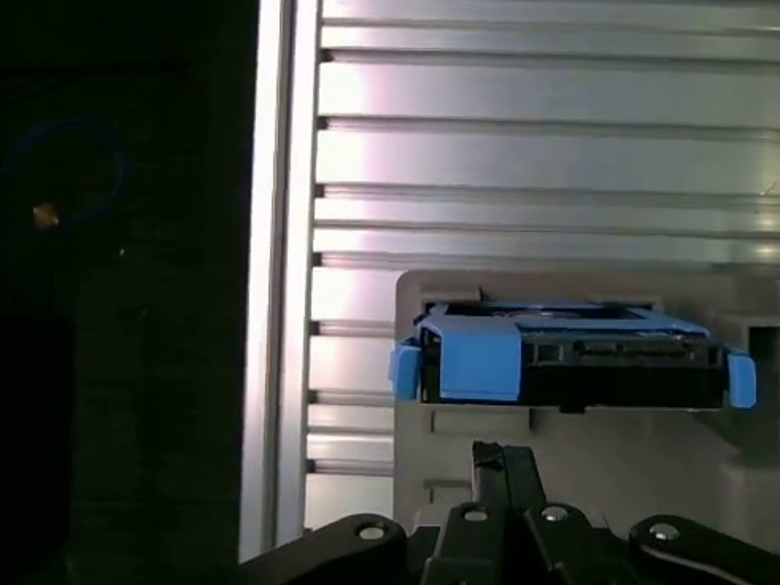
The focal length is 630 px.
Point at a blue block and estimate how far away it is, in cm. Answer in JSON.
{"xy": [742, 388], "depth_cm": 19.7}
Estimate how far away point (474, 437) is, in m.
0.35
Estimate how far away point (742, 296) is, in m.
0.36
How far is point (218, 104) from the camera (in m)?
1.17
